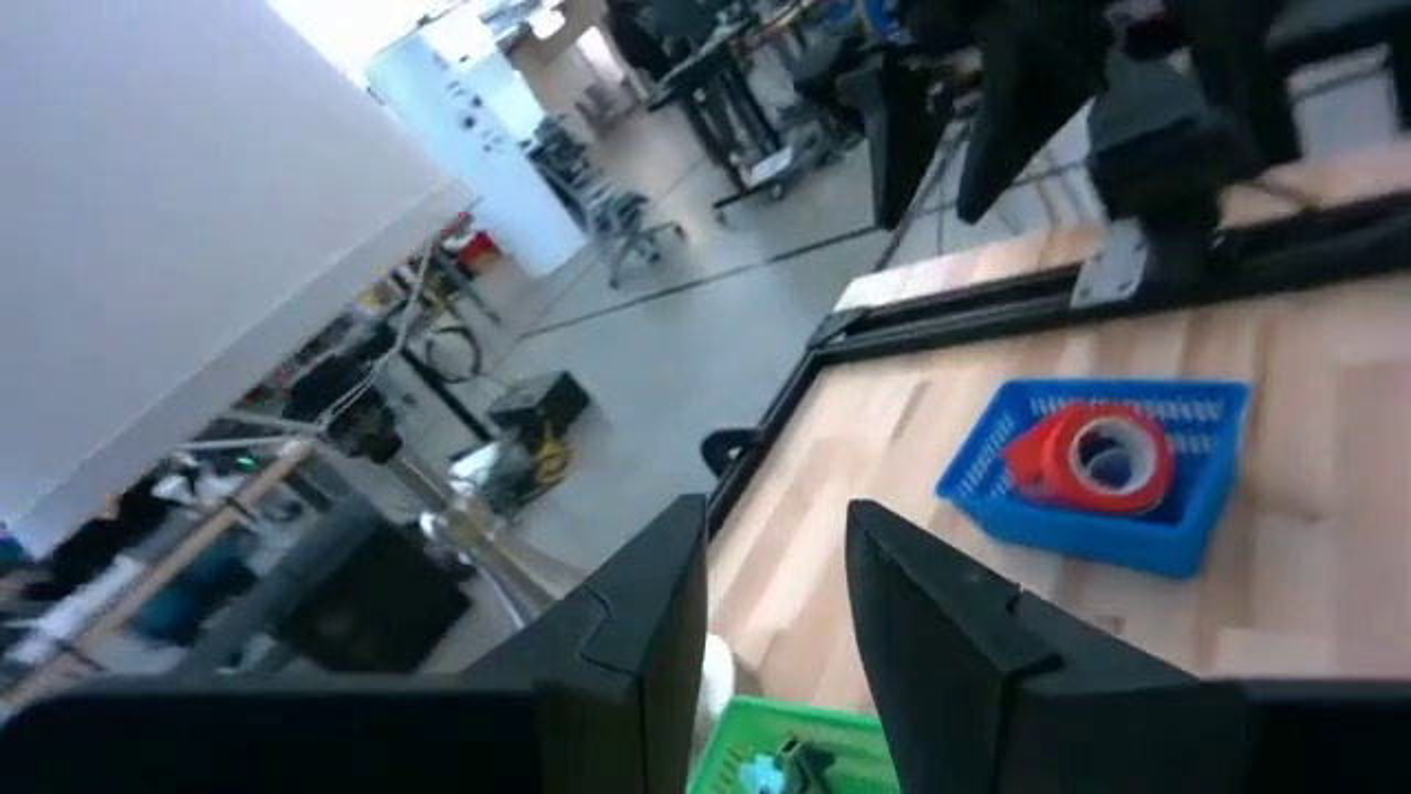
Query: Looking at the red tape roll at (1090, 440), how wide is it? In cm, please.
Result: roughly 6.3 cm
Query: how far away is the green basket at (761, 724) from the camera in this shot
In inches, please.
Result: roughly 16.8 in
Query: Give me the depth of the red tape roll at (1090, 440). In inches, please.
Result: roughly 16.4 in
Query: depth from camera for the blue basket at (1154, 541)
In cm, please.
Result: roughly 37.9 cm
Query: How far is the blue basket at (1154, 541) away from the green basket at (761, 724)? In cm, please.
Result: roughly 24.3 cm
